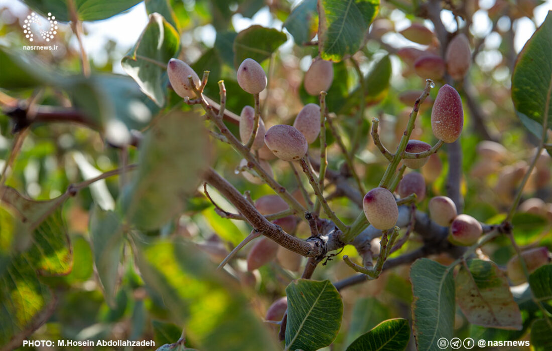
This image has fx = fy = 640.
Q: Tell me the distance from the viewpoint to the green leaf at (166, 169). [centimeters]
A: The camera is 17.9 centimeters from the green leaf at (166, 169).
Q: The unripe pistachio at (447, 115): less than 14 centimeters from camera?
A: no
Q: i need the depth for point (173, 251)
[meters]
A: I'd say 0.178 meters.
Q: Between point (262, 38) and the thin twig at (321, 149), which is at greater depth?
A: Point (262, 38) is the farther one.
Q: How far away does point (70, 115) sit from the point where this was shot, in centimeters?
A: Looks like 23.1 centimeters.
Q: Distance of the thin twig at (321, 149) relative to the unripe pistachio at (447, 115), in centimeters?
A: ~4.8 centimeters
